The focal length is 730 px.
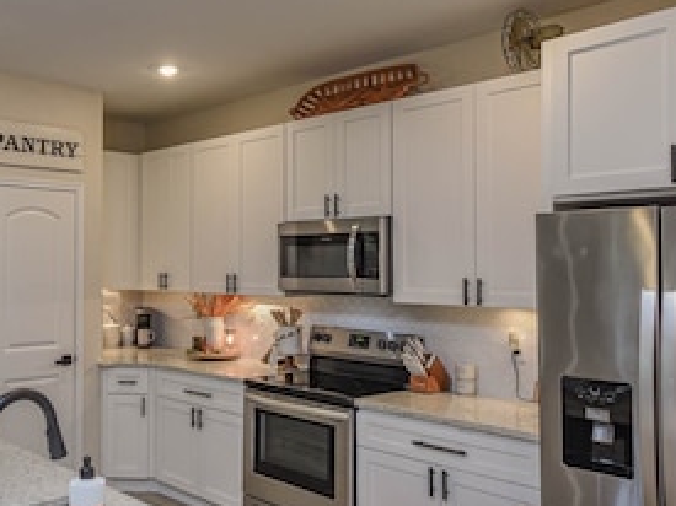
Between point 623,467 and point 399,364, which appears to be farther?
point 399,364

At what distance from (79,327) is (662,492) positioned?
3.17 metres

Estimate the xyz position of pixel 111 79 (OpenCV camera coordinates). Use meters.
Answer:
(-1.37, -1.05, 4.22)

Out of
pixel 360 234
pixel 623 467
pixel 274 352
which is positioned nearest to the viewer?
pixel 623 467

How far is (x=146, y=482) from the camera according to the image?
450 centimetres

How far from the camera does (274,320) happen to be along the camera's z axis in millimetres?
4673

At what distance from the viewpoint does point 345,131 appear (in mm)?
3931

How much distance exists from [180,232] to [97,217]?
572 millimetres

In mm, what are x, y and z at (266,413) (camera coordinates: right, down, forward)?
(-388, 837, 3794)

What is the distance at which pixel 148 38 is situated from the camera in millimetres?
3494

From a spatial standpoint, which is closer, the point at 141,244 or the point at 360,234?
the point at 360,234

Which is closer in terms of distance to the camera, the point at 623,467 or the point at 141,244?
the point at 623,467

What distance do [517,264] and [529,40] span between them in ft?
3.16

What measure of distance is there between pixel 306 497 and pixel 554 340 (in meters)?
1.54

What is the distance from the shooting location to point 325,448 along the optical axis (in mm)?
3526

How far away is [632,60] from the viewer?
276cm

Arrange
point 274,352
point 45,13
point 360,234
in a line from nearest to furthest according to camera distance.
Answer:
point 45,13 → point 360,234 → point 274,352

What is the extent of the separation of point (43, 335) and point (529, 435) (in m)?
2.72

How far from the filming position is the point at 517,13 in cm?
336

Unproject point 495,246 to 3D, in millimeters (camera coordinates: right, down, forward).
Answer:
(651, -26, 3407)

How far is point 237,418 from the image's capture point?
4031 mm

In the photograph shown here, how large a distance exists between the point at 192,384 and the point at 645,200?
260cm

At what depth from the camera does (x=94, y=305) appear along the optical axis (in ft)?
14.5
